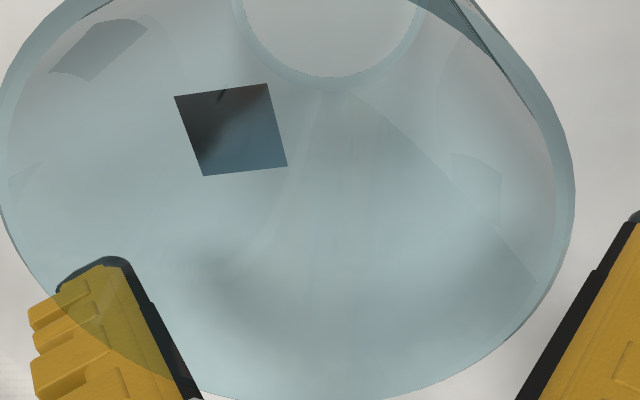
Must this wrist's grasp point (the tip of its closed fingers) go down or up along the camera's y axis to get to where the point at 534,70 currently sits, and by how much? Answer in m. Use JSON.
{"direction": "up", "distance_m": 0.063}

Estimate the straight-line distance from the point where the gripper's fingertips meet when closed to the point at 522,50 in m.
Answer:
0.097

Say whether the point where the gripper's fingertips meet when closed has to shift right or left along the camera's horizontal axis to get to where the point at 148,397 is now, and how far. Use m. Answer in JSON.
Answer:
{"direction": "left", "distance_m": 0.041}

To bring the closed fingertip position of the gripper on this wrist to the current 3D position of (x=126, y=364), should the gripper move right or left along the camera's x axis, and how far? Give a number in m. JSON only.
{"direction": "left", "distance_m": 0.048}

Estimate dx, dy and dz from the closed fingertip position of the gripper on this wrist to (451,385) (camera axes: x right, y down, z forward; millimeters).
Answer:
(60, 80, 151)

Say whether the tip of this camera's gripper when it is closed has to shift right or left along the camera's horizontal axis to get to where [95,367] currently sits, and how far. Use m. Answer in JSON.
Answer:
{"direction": "left", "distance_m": 0.054}

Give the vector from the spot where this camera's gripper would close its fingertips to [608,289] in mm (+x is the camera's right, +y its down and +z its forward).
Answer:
(41, -4, -35)

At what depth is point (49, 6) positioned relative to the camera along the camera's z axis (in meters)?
0.172

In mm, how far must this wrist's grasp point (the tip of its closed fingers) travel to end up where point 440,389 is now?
183

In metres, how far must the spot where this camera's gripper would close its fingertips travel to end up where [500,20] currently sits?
0.096

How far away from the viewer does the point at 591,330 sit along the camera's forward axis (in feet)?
0.284

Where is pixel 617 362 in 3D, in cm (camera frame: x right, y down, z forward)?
(4.6, 2.5, 8.0)

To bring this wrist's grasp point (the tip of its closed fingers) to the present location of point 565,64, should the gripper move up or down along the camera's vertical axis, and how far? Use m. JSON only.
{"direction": "up", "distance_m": 0.065}

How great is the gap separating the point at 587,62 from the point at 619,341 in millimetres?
118

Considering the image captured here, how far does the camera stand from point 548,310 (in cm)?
24.0

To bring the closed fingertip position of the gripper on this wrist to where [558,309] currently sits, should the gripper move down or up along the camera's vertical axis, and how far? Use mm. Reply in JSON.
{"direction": "down", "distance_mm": 31}

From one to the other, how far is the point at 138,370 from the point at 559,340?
0.246 feet

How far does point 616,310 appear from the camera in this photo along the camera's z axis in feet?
0.288

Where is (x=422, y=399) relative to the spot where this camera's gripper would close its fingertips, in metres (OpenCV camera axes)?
(0.046, 0.092, 0.161)

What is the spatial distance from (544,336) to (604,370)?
0.616 feet
